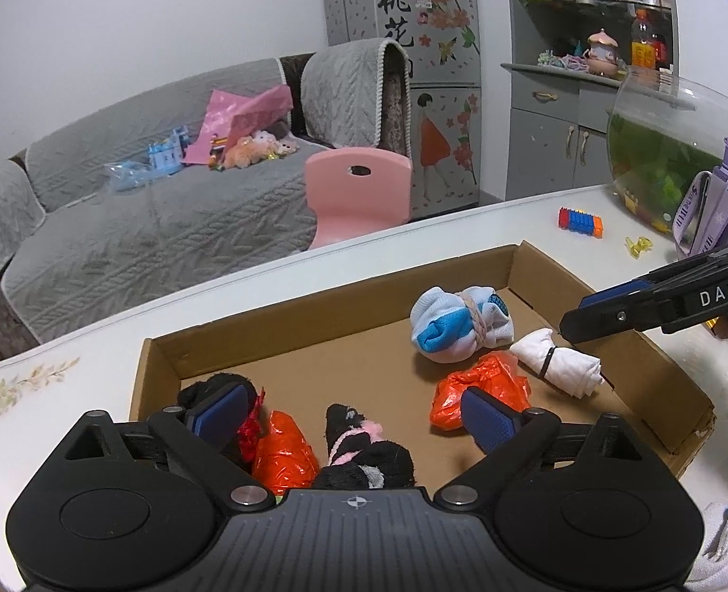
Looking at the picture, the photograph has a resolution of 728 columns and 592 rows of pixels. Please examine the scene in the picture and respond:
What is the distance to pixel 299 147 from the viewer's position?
1.087 metres

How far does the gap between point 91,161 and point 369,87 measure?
109.0cm

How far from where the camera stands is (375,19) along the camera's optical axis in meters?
0.956

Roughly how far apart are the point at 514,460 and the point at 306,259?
1.109 feet

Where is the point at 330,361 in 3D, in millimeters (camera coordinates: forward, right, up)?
(259, -25, -48)

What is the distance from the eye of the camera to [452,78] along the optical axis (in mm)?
1184

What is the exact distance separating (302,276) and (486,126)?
1349 millimetres

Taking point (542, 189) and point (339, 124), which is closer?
point (339, 124)

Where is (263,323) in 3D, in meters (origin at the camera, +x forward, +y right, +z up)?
(0.248, -0.072, -0.019)

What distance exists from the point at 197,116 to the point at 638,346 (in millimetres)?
1464

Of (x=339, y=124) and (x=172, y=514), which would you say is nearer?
(x=172, y=514)

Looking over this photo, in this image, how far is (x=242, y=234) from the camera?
3.076ft

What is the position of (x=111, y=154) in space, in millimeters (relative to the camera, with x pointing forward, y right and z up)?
(1046, -976, 561)

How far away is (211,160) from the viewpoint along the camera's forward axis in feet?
3.367

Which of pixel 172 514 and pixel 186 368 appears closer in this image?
pixel 172 514

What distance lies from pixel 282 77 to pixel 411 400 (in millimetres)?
1438

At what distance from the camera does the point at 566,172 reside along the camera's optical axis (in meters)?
1.074

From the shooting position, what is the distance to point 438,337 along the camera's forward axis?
0.687 feet

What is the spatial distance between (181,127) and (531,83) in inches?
52.10

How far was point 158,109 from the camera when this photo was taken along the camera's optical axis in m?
1.080

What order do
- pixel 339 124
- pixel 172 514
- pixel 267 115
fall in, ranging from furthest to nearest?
pixel 267 115, pixel 339 124, pixel 172 514

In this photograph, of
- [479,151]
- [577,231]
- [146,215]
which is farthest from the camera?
[479,151]

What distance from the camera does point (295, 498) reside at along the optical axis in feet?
0.185
